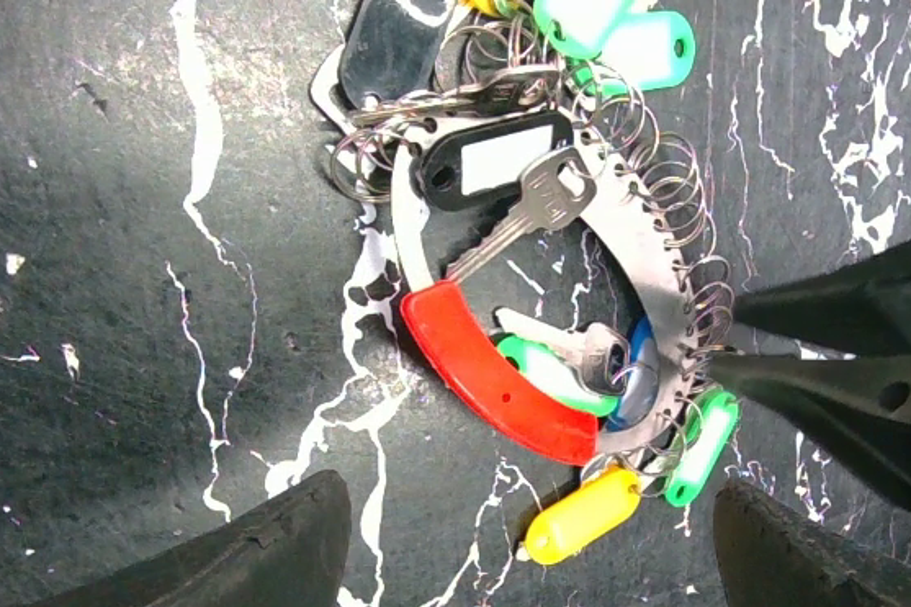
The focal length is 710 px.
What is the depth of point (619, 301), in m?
0.242
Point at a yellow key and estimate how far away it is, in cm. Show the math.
Location: (597, 506)
Edge pixels: (527, 552), (638, 481)
Apparent span = √((638 − 527)² + (552 − 481)²) = 132 px
True span ≈ 4.8 cm
Depth = focal length × true span / apparent span = 710 × 4.8 / 132 = 25.8 cm
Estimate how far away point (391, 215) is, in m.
0.191
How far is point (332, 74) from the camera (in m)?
0.179
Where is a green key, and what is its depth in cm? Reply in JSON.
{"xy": [530, 355], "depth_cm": 22.4}
